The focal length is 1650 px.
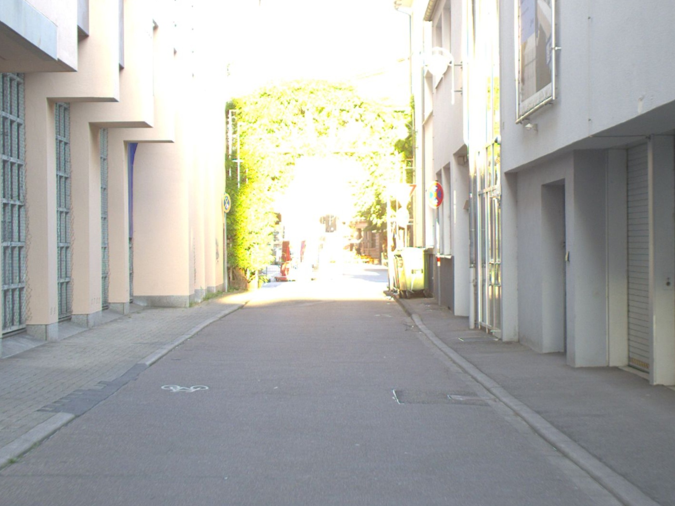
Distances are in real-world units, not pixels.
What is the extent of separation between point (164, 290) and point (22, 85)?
51.5ft

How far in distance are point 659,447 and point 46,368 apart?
878cm

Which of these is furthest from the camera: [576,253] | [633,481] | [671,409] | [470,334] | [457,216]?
[457,216]

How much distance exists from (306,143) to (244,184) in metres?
2.46

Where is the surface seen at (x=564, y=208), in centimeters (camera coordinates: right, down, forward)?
(311, -60, 2255)

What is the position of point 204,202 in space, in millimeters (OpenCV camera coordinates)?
(-3131, -1194, 38941)

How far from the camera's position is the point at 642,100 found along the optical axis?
1519cm

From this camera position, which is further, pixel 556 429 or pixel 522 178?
pixel 522 178

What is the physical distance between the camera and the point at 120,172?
33.9m

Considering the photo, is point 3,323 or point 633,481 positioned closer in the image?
point 633,481

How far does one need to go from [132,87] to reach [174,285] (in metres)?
14.1

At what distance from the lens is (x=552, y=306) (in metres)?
23.1

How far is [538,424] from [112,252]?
644 inches

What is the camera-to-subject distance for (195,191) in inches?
1526

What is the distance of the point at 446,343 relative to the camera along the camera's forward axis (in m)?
26.2

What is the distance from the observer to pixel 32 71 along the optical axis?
2111 centimetres

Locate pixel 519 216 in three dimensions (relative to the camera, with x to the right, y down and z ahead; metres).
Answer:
(2.80, -0.56, 25.36)

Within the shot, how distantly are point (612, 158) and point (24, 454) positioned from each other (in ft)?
33.4

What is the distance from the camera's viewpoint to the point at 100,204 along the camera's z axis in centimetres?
2917

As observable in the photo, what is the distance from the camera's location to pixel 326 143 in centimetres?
5433

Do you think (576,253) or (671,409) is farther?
(576,253)

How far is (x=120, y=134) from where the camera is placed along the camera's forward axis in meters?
34.0

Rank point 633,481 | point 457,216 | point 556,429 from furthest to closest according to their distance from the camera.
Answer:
1. point 457,216
2. point 556,429
3. point 633,481
